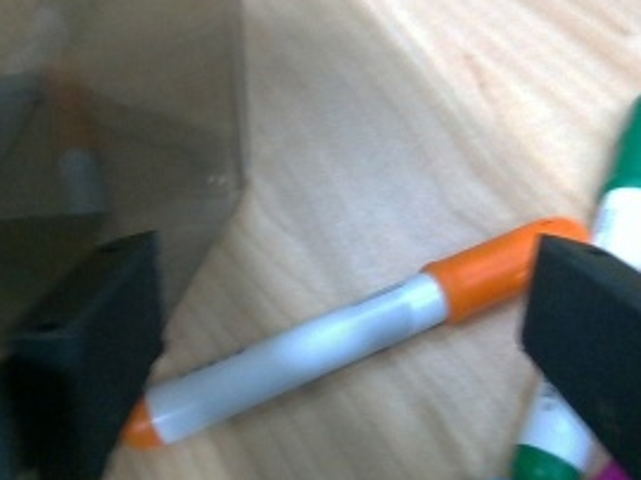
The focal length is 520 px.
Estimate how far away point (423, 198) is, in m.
0.168
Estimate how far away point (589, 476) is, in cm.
11.8
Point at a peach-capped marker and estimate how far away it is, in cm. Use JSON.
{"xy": [464, 283], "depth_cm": 13.7}
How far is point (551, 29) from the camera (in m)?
0.200
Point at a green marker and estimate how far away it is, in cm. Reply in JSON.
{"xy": [556, 440], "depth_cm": 11.8}
